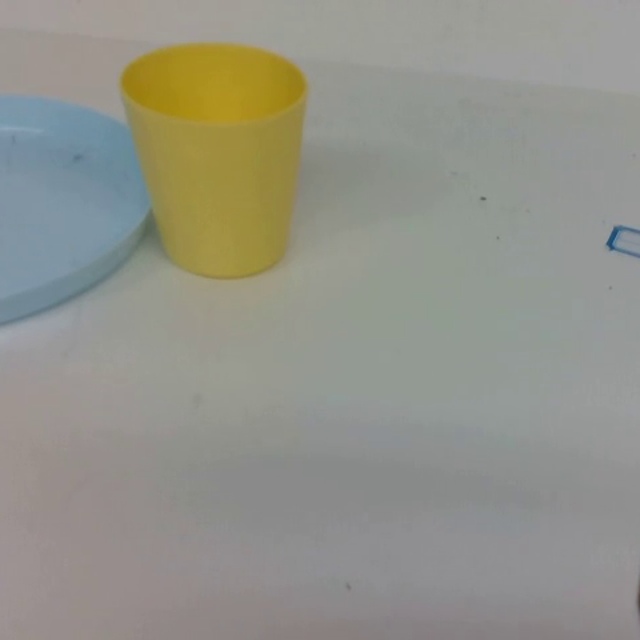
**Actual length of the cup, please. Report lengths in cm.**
The true length of the cup, not its pixel size, is 10.7 cm.

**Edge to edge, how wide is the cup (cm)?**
The cup measures 6.8 cm across.

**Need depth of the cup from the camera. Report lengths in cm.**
The depth of the cup is 32.5 cm.

